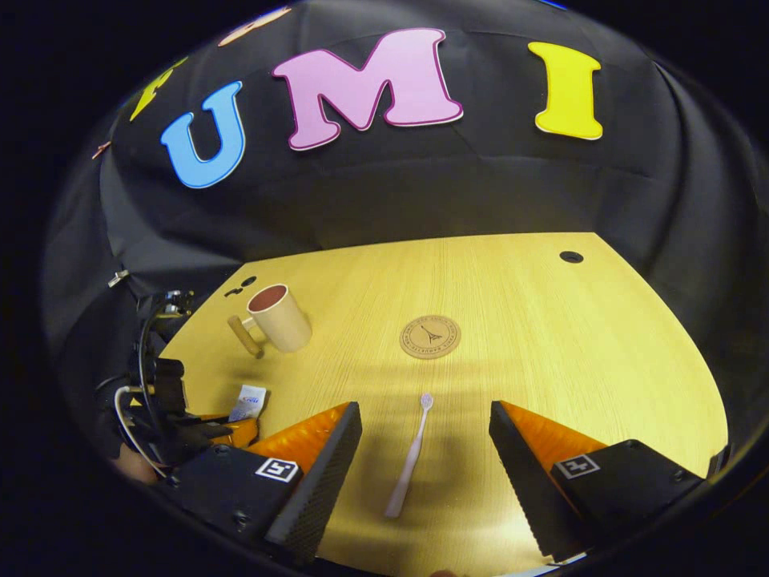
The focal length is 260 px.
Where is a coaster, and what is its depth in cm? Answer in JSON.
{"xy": [428, 336], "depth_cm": 37.5}
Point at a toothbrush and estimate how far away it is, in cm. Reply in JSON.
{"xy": [409, 457], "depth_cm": 22.3}
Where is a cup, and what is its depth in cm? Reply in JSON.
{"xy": [280, 318], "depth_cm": 35.9}
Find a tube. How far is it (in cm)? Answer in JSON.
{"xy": [249, 401], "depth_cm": 29.6}
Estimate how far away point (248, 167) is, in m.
0.447
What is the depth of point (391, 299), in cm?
46.6
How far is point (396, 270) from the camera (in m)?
0.545
